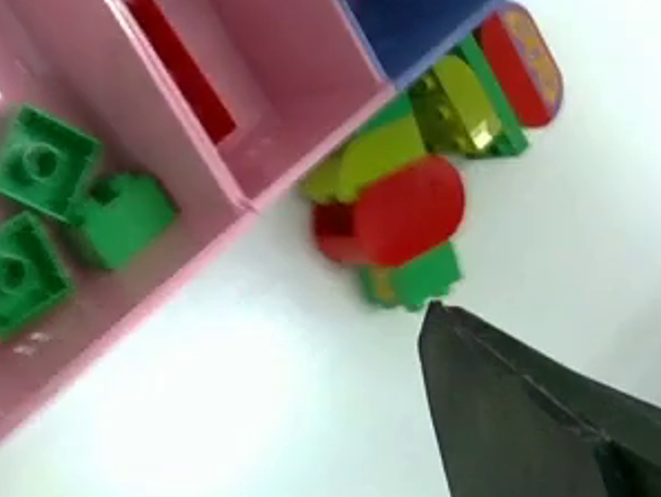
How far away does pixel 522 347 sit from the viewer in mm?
126

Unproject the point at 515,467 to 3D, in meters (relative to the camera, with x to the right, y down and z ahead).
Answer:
(0.022, 0.027, 0.111)

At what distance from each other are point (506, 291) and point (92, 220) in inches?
9.28

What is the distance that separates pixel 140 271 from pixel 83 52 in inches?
3.00

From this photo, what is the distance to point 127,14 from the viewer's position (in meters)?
0.26

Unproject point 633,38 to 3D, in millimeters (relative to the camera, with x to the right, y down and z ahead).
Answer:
(168, -118, 510)

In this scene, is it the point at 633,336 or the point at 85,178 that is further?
the point at 633,336

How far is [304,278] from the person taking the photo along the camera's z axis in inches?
14.98

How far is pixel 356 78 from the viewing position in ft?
1.04

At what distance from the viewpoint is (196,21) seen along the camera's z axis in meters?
0.34

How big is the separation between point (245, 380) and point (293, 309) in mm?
38

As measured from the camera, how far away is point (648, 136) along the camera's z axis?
51.9cm

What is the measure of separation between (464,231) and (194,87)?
0.17 meters

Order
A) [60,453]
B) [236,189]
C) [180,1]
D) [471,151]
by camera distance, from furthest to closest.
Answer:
[471,151] → [180,1] → [60,453] → [236,189]

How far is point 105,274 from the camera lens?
297 millimetres

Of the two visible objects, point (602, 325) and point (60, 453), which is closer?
point (60, 453)

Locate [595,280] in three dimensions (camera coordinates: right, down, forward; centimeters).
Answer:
(14.0, 1.7, 49.2)

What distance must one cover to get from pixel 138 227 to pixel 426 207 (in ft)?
0.44

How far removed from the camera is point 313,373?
15.10 inches

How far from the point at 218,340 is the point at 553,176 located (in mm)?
212

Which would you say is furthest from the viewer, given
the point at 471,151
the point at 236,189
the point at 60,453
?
the point at 471,151

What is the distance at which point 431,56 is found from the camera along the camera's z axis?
12.74 inches

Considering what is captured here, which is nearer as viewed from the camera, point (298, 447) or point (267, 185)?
point (267, 185)
